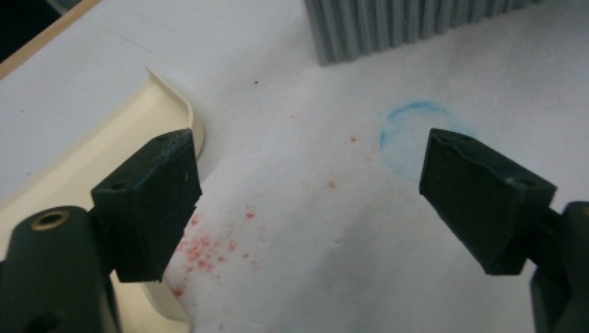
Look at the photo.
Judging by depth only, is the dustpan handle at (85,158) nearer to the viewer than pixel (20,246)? No
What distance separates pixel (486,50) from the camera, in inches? About 6.8 inches
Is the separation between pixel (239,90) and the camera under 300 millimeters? Yes
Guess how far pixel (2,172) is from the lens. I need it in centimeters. About 23.4 centimeters
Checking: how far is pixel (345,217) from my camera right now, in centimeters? About 14.6 centimeters
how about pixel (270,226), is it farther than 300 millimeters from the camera No
